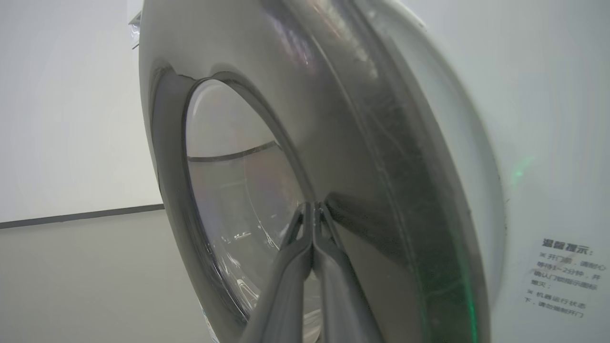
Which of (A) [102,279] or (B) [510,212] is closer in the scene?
(B) [510,212]

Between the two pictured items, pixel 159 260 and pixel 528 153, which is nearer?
pixel 528 153

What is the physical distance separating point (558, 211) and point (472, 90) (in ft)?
0.236

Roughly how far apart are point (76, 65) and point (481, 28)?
1.822 m

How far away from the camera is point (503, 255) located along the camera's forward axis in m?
0.128

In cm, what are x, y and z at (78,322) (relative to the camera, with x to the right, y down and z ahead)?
(-67.9, 45.8, 66.2)

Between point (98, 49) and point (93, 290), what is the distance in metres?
1.283

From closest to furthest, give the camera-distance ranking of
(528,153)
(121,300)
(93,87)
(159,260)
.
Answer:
(528,153), (121,300), (159,260), (93,87)

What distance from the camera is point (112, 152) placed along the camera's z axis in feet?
4.631

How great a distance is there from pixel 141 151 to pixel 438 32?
172.9cm

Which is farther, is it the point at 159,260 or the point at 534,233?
the point at 159,260

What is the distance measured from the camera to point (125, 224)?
4.317 ft

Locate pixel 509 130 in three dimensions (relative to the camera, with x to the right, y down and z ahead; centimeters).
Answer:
(10.2, -2.0, 11.3)

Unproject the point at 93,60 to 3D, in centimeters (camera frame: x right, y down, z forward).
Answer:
(-119.9, -62.7, 128.0)

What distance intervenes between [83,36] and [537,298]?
1.932 meters

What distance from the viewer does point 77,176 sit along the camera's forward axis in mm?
1375

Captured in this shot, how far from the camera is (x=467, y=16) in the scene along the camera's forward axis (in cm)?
11.1

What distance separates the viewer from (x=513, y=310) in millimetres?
129

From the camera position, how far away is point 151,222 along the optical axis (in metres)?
1.306

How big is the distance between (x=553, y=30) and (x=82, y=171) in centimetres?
194.7

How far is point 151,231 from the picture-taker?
47.47 inches

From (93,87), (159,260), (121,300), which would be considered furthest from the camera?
(93,87)

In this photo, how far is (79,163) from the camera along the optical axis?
136.9 centimetres
